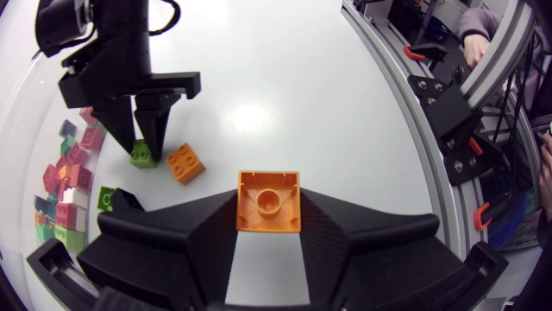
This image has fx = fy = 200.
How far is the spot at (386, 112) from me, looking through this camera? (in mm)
232 mm.
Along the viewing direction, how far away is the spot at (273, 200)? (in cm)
The camera is 9.6 cm from the spot at (273, 200).
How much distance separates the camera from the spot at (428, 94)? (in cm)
About 19.0 cm.
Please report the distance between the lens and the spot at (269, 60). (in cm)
It's roughly 28.3 cm from the lens.
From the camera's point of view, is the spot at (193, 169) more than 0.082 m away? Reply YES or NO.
YES
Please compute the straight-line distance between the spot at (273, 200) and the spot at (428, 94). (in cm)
About 24.8 cm.
